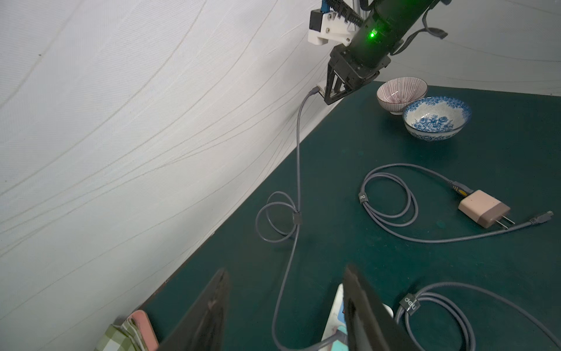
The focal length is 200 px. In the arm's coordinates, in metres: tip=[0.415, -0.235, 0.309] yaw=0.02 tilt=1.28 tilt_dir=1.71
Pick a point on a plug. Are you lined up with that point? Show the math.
Plug: at (484, 208)
Going straight down, the gripper lands at: (351, 347)
Gap right in the picture ≈ 0.247 m
Gap up in the picture ≈ 0.149 m
Picture right, in the arm's axes = (cos(yaw), sin(yaw)) = (cos(0.02), sin(0.02)) = (1.000, 0.020)
Picture up, in the arm's axes = (-sin(yaw), cos(yaw)) = (-0.020, 1.000)
Move = gap right · picture right + gap up · picture up = 0.247 · (1.000, 0.020) + 0.149 · (-0.020, 1.000) = (0.244, 0.154) m
New position = tip + move = (0.415, -0.235) + (0.244, 0.154) = (0.659, -0.081) m
Distance to move = √(0.244² + 0.154²) = 0.289 m
Lined up (within 0.02 m)? 0.289 ≥ 0.02, so no
